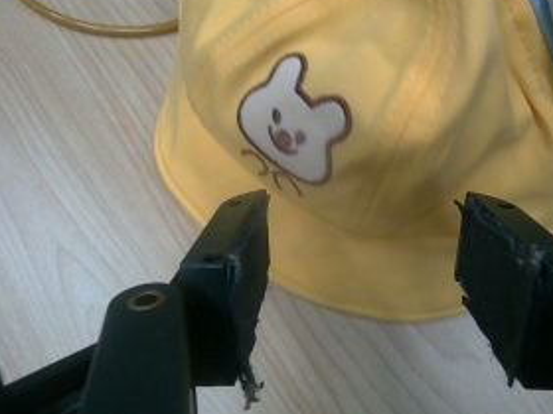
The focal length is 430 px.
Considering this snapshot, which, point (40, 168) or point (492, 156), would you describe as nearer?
point (492, 156)

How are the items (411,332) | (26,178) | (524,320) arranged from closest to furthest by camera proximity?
(524,320) → (411,332) → (26,178)

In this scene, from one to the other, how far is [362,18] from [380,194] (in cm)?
5.7

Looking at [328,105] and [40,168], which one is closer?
[328,105]

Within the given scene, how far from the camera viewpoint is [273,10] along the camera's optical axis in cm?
14.3

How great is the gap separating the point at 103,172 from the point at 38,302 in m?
0.066

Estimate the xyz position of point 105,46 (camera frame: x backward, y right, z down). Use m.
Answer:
(-0.244, -0.092, -0.088)

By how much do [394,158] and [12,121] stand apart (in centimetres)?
19.6

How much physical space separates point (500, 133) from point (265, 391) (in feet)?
0.465

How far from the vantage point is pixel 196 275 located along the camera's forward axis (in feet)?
0.242

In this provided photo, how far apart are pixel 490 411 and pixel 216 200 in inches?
6.25

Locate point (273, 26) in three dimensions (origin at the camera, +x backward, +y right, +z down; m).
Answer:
(-0.144, -0.001, -0.060)

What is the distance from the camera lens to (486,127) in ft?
0.426

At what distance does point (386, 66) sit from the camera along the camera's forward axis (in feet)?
0.418

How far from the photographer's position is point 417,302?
0.193 meters

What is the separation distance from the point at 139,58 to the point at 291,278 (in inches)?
5.80

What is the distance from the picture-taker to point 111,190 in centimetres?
21.7

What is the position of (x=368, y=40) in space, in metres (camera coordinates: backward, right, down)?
(-0.131, 0.029, -0.052)

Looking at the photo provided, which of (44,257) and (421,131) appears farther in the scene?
(44,257)

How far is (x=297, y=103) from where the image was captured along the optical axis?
14.2 centimetres

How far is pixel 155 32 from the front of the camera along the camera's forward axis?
246 millimetres

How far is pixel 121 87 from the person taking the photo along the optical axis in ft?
0.774

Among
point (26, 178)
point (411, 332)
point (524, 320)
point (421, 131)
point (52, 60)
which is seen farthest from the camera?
point (52, 60)
